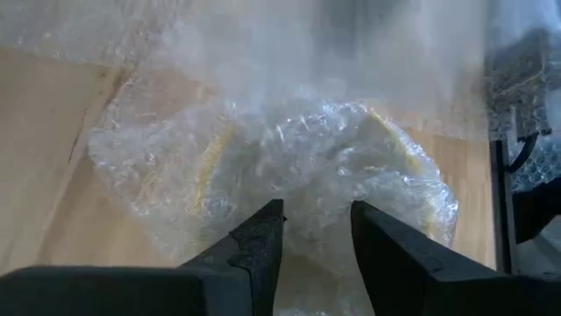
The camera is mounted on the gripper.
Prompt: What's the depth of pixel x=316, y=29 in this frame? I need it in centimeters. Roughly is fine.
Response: It's 26 centimeters away.

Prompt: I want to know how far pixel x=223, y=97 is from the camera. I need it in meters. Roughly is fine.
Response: I'd say 0.22 meters.

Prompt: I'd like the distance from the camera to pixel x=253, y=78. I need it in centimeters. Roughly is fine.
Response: Pixel x=253, y=78 sits about 23 centimeters away.

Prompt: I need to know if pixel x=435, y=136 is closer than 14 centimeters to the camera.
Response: No.

